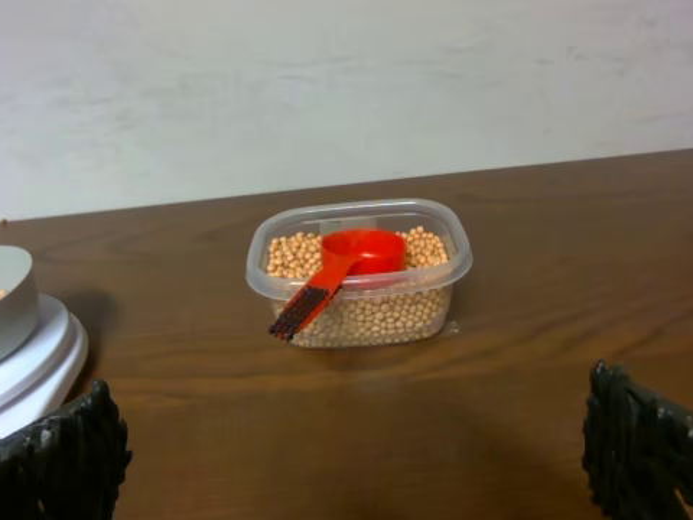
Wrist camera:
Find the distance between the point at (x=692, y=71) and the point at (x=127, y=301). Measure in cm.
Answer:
The distance is about 69.6 cm.
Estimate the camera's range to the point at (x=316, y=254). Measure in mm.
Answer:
About 362 mm from the camera.
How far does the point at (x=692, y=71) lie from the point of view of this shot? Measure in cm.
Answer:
57.1 cm, roughly.
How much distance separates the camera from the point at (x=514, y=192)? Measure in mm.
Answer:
Roughly 554 mm from the viewpoint.
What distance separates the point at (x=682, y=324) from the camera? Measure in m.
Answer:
Approximately 0.344 m.
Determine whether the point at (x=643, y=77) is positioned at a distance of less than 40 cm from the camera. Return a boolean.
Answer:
false
